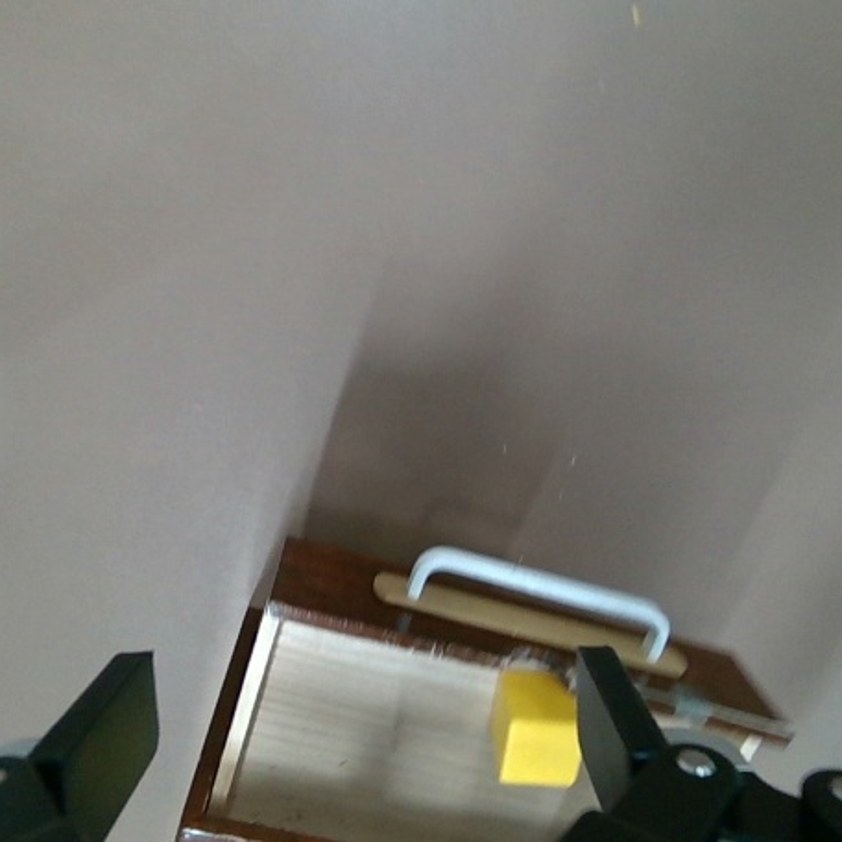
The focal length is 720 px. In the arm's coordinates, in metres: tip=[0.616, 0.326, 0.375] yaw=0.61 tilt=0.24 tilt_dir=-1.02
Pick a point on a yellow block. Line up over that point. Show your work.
Yellow block: pixel (532, 722)
Spot straight below the gripper: (402, 301)
Gap right in the picture ≈ 0.079 m
Gap up in the picture ≈ -0.226 m
Picture right, in the arm's axes = (cos(yaw), sin(yaw)) = (cos(0.61), sin(0.61)) = (0.820, 0.573)
Picture up, in the arm's axes = (-sin(yaw), cos(yaw)) = (-0.573, 0.820)
Move = gap right · picture right + gap up · picture up = 0.079 · (0.820, 0.573) + (-0.226) · (-0.573, 0.820) = (0.194, -0.140) m
New position = tip + move = (0.616, 0.326) + (0.194, -0.140) = (0.810, 0.186) m
Distance to move = √(0.194² + (-0.140)²) = 0.239 m
Lined up already (within 0.02 m)? 0.239 ≥ 0.02, so no
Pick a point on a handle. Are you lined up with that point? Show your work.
Handle: pixel (451, 560)
Spot straight below the gripper: (402, 301)
Gap right in the picture ≈ 0.029 m
Gap up in the picture ≈ -0.124 m
Picture right, in the arm's axes = (cos(yaw), sin(yaw)) = (cos(0.61), sin(0.61)) = (0.820, 0.573)
Picture up, in the arm's axes = (-sin(yaw), cos(yaw)) = (-0.573, 0.820)
Move = gap right · picture right + gap up · picture up = 0.029 · (0.820, 0.573) + (-0.124) · (-0.573, 0.820) = (0.095, -0.085) m
New position = tip + move = (0.616, 0.326) + (0.095, -0.085) = (0.711, 0.241) m
Distance to move = √(0.095² + (-0.085)²) = 0.127 m
Lined up (within 0.02 m)? 0.127 ≥ 0.02, so no
